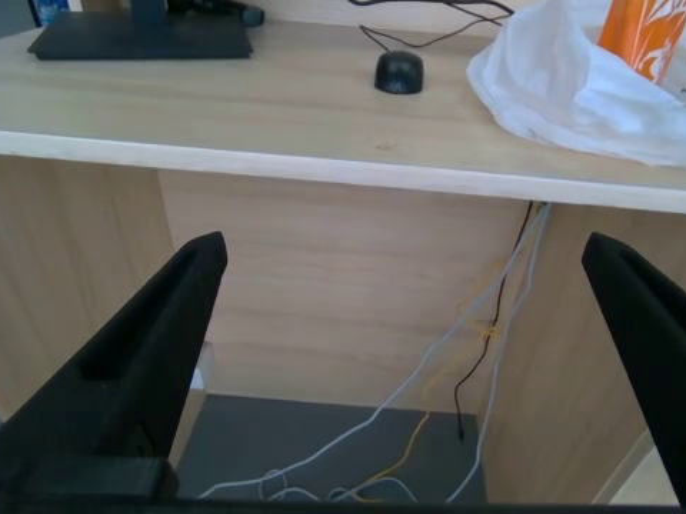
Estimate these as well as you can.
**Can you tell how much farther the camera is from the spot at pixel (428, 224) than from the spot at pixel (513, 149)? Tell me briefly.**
50.2 cm behind.

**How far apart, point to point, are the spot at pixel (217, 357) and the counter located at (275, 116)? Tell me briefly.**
Close to 89.3 cm.

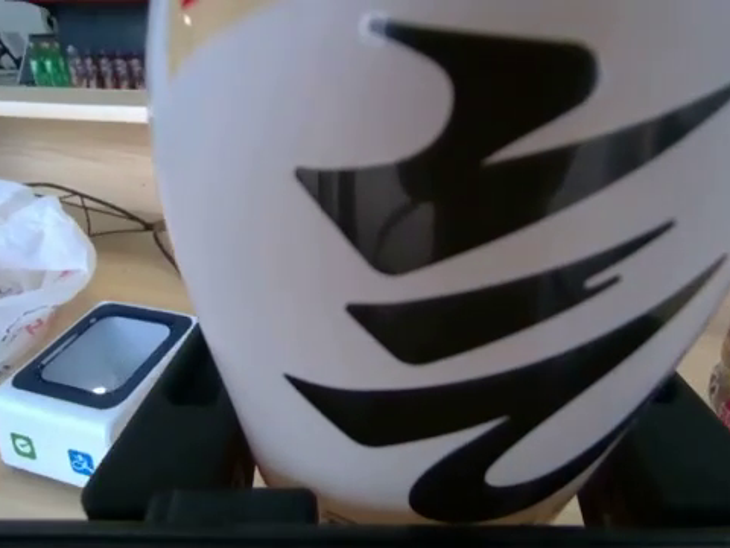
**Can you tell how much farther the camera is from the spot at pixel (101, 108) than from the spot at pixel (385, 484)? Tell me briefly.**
50.4 cm behind.

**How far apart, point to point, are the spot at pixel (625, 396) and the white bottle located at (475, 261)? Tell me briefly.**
Close to 3.0 cm.

